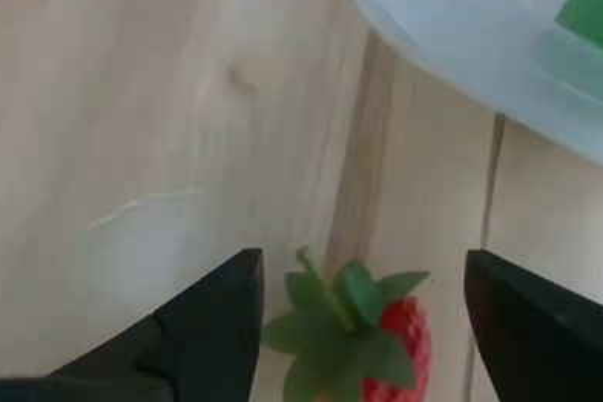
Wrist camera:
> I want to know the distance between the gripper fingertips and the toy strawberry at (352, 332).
0.6 in
